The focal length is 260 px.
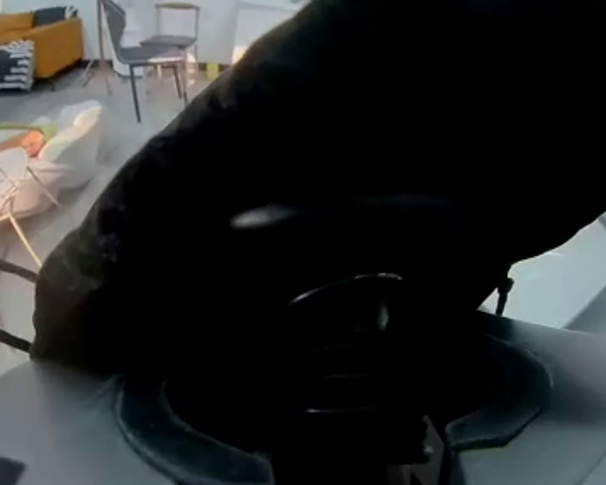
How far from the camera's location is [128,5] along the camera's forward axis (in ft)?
4.419

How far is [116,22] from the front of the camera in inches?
36.51

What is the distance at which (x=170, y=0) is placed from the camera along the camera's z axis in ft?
5.136

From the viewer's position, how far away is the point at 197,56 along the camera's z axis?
2.044 meters

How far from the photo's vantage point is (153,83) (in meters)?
1.824

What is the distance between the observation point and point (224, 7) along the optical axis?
172.7 cm

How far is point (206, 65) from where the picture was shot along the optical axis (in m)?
2.123

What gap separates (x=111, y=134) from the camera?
52.45 inches

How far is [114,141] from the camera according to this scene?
4.285 feet
